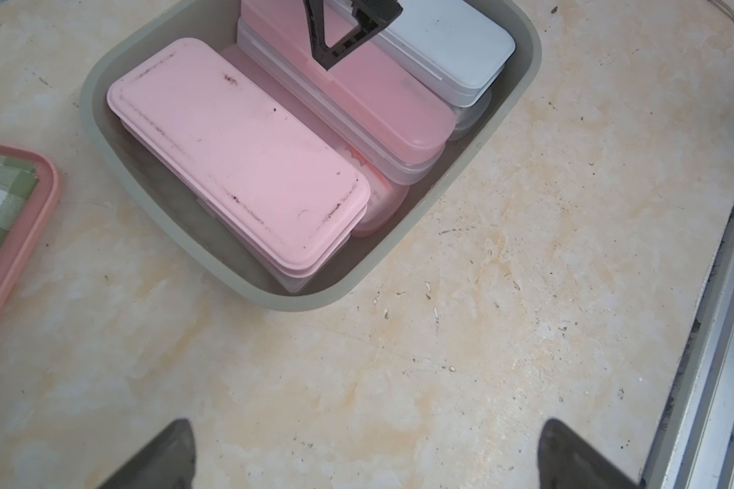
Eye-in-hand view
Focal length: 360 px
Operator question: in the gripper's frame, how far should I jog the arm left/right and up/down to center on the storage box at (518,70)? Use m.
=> right: 0.15 m, up: 0.06 m
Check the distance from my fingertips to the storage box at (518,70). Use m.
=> 0.33 m
